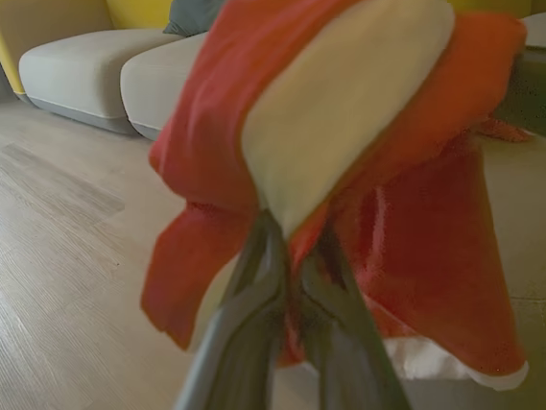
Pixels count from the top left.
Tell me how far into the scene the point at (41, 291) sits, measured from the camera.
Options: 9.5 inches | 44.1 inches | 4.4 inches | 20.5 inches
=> 44.1 inches
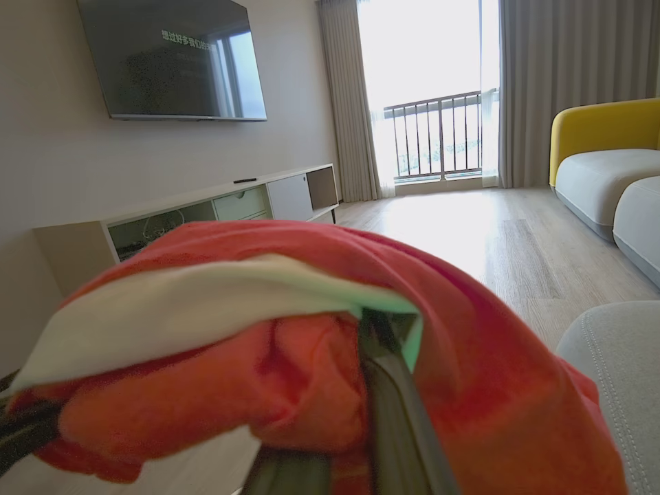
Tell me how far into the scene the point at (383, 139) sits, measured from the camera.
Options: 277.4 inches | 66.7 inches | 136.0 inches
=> 136.0 inches
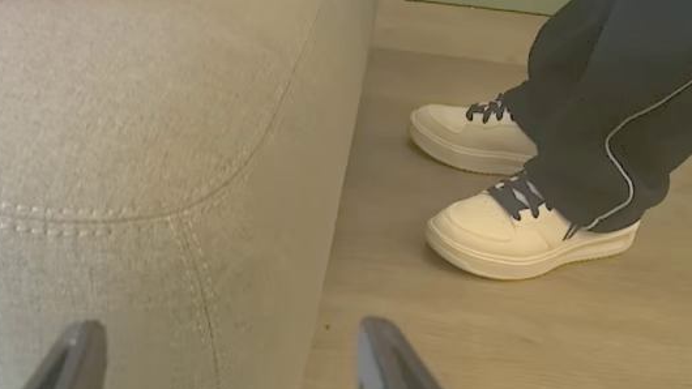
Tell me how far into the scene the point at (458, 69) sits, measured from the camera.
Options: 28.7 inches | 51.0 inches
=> 51.0 inches
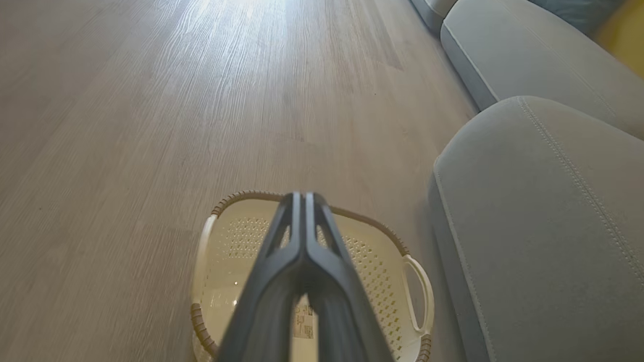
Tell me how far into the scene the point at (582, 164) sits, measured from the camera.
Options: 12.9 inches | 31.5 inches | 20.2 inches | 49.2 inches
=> 20.2 inches
